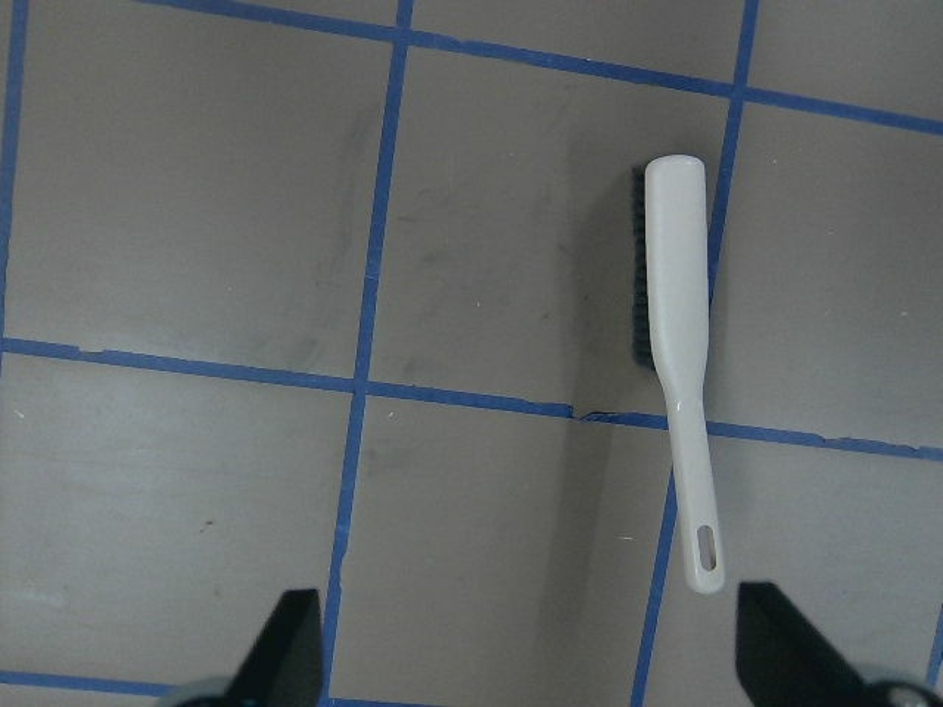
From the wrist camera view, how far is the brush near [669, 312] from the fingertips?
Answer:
31.3 cm
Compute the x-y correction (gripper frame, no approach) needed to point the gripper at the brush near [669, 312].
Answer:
right 11.3 cm; up 5.8 cm
